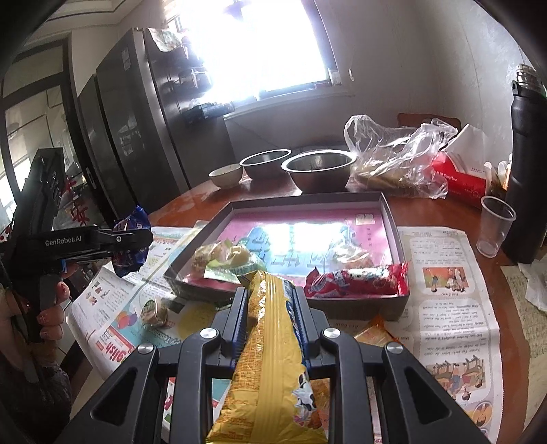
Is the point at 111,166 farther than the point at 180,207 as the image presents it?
Yes

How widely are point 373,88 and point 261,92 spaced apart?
773 mm

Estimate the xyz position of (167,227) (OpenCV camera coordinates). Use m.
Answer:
(-0.275, -0.031, 0.510)

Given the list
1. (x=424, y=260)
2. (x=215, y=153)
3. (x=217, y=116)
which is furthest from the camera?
(x=215, y=153)

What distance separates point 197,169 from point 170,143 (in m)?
0.245

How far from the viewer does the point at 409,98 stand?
2.874 feet

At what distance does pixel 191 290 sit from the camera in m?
0.253

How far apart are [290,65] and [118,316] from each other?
1580 mm

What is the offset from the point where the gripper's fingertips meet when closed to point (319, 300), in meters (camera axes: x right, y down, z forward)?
(0.043, 0.020, 0.055)

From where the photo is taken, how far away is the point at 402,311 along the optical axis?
16.9cm

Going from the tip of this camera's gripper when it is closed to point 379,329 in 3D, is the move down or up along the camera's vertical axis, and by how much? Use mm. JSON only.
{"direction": "down", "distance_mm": 43}

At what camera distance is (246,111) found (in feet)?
4.149

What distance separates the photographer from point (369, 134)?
0.379 meters

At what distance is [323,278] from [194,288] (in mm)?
155

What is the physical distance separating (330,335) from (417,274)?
0.211m

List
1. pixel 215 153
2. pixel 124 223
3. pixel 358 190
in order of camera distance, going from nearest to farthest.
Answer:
pixel 124 223 → pixel 358 190 → pixel 215 153

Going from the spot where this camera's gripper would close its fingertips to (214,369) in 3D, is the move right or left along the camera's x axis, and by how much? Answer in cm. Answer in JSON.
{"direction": "left", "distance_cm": 2.2}

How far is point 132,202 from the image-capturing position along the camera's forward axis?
121.6 cm

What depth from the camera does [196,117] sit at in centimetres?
93.9

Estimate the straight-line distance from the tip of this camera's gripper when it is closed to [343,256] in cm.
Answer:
11.6

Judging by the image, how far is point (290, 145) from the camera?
1.337 meters

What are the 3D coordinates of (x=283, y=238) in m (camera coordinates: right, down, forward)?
(0.019, -0.001, 0.330)

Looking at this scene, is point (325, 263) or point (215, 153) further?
point (215, 153)

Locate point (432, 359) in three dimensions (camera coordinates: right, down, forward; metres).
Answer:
(0.151, 0.112, 0.128)

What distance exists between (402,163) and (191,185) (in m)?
1.054

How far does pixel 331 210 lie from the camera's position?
0.366 meters

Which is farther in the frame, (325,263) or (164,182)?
(164,182)
